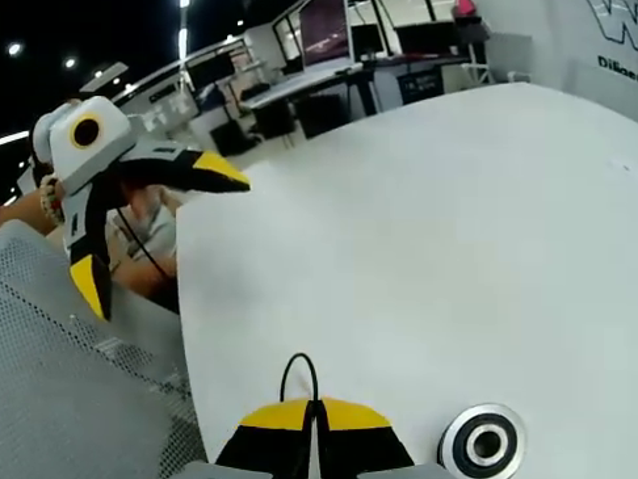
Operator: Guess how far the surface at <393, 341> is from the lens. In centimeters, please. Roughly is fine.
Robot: About 15 cm from the camera.
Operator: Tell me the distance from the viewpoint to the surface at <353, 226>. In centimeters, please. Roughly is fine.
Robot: That's 26 cm.
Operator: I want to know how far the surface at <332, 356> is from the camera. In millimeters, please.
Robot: It's roughly 159 mm from the lens.
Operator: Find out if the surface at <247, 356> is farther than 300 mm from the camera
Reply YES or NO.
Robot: NO
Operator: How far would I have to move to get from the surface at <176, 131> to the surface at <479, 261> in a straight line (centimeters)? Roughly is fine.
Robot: The distance is about 528 cm.
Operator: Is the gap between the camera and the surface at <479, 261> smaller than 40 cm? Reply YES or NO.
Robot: YES
